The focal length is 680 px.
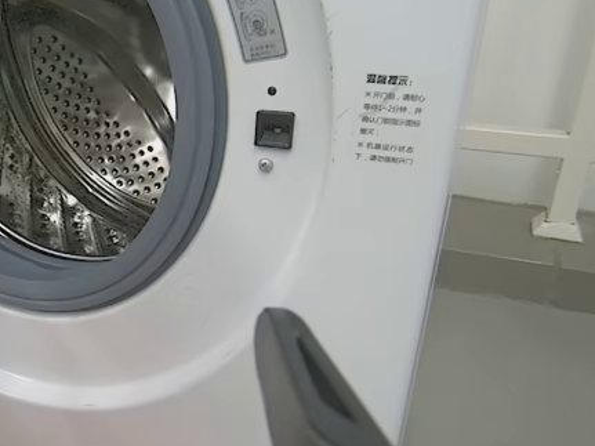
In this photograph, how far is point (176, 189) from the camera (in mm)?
455

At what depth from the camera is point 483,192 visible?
1.50 metres

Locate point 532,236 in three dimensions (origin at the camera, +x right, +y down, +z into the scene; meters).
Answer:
(0.398, 0.029, 1.363)

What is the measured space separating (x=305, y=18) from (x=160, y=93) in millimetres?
441

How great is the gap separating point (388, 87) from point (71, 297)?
0.28 m

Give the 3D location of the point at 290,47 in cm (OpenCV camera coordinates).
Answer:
(-0.6, -10.0, 41.0)

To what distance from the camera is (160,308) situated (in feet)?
1.63

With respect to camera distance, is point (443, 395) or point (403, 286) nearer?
point (403, 286)

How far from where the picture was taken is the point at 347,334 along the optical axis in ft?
1.46

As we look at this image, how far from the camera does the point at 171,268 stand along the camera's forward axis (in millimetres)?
484

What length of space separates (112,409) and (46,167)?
45.7 centimetres

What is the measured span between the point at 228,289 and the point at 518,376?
71.9 centimetres

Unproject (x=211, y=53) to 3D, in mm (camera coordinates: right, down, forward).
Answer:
(-53, -103, 422)

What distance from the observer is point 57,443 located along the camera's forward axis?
548mm

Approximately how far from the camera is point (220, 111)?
17.11 inches

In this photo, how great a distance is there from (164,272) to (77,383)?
0.14 m

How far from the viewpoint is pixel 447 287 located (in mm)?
1304

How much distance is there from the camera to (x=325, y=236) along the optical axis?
0.43 m

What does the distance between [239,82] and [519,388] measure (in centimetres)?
77.9
